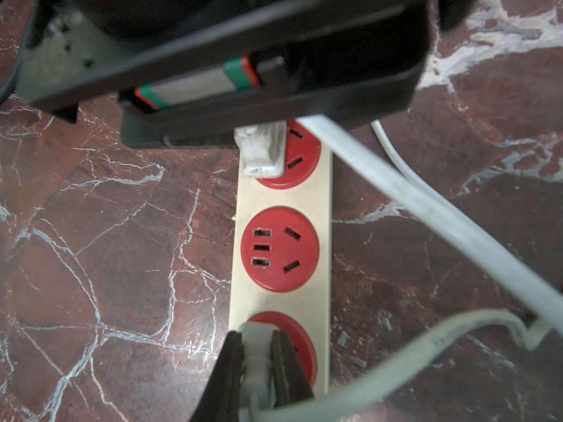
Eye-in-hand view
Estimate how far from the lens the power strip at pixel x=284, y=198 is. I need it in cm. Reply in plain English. The distance between the lens and the power strip at pixel x=284, y=198 is 11.6 cm.
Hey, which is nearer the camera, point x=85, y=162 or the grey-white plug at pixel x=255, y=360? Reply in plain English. Of the two, point x=85, y=162 and the grey-white plug at pixel x=255, y=360, the one nearest the camera is the grey-white plug at pixel x=255, y=360.
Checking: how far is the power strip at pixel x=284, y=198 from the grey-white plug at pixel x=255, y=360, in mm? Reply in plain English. The grey-white plug at pixel x=255, y=360 lies at a distance from the power strip at pixel x=284, y=198 of about 65 mm.
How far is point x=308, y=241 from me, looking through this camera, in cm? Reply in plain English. The distance between the lens and point x=308, y=241 is 10.9 cm.
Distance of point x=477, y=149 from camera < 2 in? no
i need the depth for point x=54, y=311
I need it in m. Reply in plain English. From the viewpoint of this photo, point x=54, y=311 is 0.157 m away.
